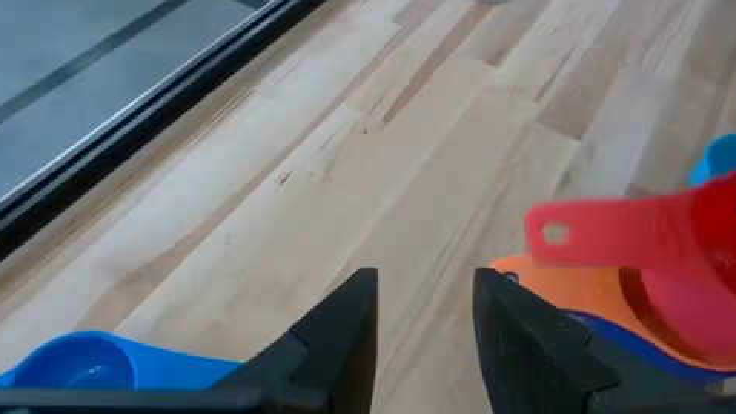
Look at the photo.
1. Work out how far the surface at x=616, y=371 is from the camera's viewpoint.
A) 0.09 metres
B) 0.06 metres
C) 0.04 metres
B) 0.06 metres
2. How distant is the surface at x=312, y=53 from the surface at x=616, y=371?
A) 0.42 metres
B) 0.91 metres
A) 0.42 metres
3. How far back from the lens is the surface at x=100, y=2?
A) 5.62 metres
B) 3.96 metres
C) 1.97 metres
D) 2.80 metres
C) 1.97 metres
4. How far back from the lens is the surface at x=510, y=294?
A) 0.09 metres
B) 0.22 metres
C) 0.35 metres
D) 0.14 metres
A) 0.09 metres
